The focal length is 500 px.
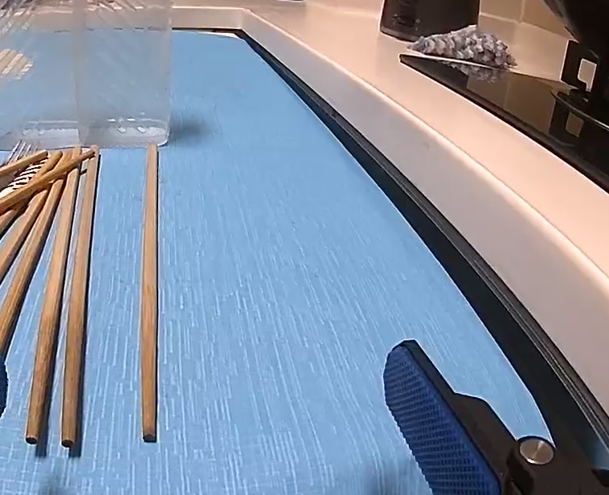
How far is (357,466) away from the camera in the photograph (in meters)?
0.156

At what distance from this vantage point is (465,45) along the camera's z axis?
1.950 feet

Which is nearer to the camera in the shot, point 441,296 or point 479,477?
point 479,477

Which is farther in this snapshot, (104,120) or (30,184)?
(104,120)

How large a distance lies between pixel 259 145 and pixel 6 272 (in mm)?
227

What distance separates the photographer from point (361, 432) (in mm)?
169

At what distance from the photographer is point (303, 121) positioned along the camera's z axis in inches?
17.45

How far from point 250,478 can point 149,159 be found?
24.5cm

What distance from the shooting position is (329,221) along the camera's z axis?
0.964 feet

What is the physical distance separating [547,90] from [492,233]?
35.4cm

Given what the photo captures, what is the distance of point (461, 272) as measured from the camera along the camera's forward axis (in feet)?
0.875

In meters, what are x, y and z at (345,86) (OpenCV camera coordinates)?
(0.038, -0.134, 0.402)

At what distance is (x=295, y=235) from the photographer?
27.5 cm

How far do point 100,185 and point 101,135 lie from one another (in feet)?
0.229

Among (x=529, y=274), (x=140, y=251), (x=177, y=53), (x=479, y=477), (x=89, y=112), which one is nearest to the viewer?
(x=479, y=477)

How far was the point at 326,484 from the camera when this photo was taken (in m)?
0.149

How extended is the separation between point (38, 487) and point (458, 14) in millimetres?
725

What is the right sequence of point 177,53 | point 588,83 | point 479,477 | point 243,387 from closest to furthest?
point 479,477 < point 243,387 < point 588,83 < point 177,53

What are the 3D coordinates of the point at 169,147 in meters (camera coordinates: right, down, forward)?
(-0.100, -0.075, 0.352)

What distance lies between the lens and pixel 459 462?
0.084 meters

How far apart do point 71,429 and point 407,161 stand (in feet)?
0.828

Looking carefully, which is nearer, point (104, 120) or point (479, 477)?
point (479, 477)

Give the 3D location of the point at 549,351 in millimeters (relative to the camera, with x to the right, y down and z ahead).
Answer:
(114, 47, 203)
